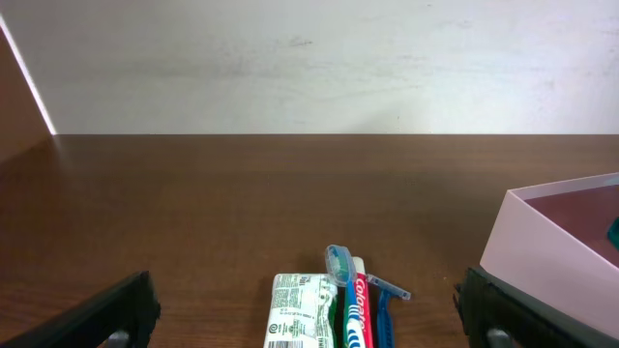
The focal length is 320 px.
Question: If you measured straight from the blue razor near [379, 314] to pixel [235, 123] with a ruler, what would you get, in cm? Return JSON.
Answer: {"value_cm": 47.4}

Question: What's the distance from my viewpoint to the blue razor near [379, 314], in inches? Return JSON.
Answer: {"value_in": 10.6}

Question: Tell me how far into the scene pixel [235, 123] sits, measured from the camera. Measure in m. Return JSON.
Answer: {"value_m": 0.630}

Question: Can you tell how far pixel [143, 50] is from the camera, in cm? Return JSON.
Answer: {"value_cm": 56.5}

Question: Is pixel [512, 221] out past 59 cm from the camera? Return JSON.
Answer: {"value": false}

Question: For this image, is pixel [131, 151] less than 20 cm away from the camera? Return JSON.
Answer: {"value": false}

